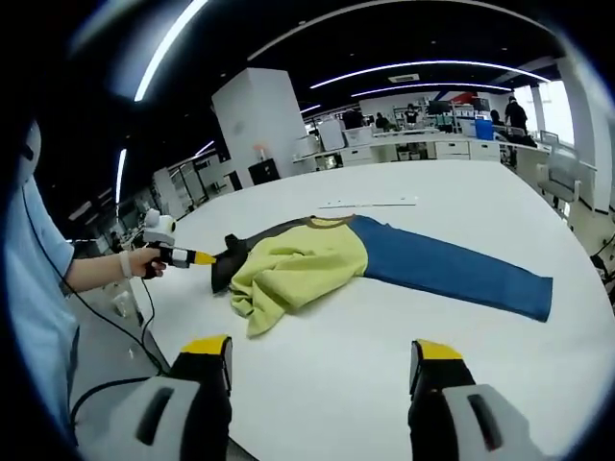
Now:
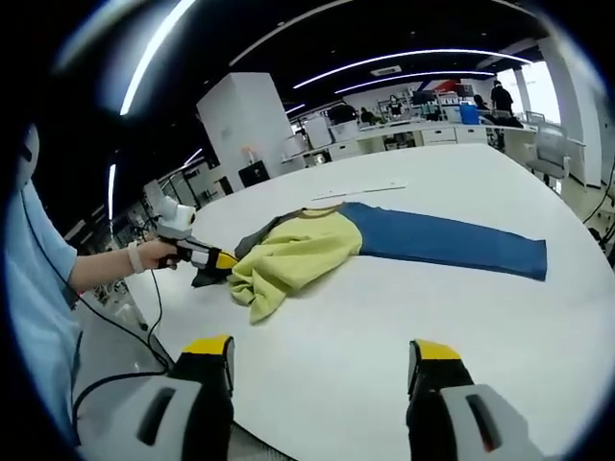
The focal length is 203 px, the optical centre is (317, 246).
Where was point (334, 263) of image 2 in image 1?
[337, 284]
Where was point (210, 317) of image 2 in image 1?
[207, 323]
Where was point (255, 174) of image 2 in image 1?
[265, 171]
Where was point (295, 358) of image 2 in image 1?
[289, 379]
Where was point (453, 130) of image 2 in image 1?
[466, 144]
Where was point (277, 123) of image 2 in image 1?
[290, 122]
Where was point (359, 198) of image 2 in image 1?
[368, 212]
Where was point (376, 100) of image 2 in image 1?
[392, 106]
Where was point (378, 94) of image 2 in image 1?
[394, 101]
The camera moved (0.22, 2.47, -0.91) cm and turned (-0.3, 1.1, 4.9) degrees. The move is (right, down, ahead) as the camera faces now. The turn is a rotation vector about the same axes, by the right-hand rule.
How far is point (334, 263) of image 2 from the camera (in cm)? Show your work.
Match in image 1: (337, 284)
Lens distortion: small
With the camera's turn undone = (337, 284) rotated by (0.3, -1.1, -4.9) degrees = (336, 281)
Disparity in y = 281 - 263 = 18 px
Pixels from centre = 281 - 246 = 35 px
Depth = (focal length * move down - pixels from centre * move ahead) / disparity = (203 * 2.47 - 35 * (-0.91)) / 18 = (501.41 - (-31.85)) / 18 = 533.26 / 18 = 29.6 cm
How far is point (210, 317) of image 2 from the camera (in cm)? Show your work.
Match in image 1: (207, 323)
Lens distortion: too large to triangulate
Estimated depth ≈ 30.2 cm
